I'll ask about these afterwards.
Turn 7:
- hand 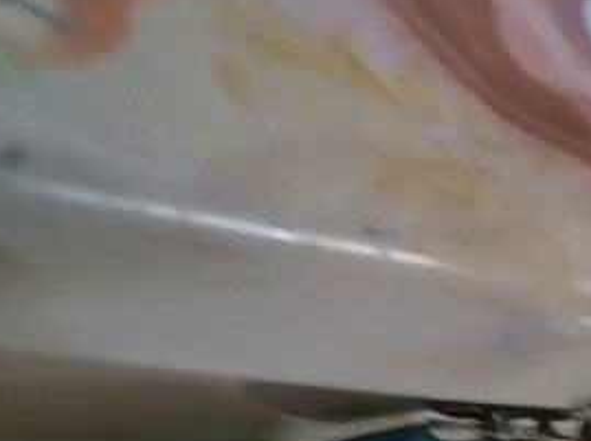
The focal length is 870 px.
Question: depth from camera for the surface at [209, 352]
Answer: Close to 5.4 centimeters.

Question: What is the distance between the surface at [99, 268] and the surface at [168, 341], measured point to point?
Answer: About 1.1 centimeters, straight-line.

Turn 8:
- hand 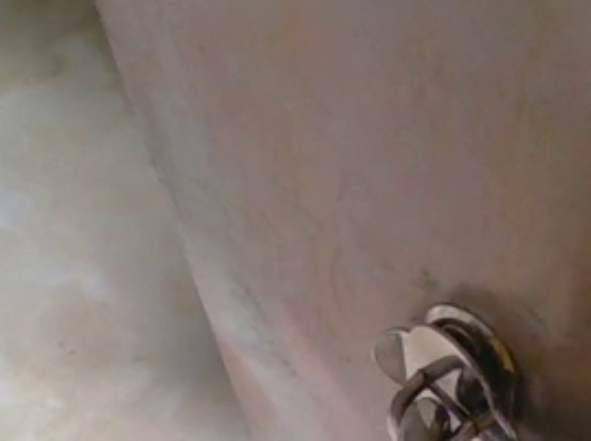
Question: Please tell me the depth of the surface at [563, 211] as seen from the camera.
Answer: Close to 6.9 centimeters.

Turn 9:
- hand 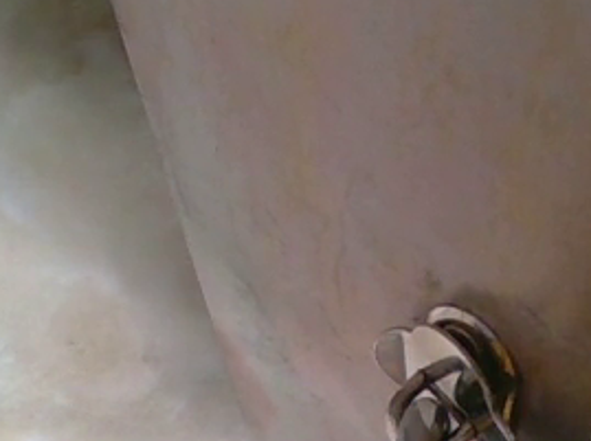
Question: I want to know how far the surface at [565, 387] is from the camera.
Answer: It's 8.0 centimeters away.

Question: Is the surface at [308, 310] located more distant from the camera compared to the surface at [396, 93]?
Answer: yes

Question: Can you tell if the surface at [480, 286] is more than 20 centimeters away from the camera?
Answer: no

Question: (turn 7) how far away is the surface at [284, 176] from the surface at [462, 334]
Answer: roughly 1.9 centimeters

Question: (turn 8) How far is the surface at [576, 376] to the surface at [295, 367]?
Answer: They're about 5.6 centimeters apart.

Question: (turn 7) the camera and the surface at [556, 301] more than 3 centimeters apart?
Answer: yes

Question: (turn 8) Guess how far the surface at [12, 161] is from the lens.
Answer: Roughly 13.8 centimeters.

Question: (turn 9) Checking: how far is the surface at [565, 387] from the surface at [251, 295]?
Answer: I'd say 5.6 centimeters.

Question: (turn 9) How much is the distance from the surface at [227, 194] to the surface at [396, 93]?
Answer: Roughly 4.2 centimeters.

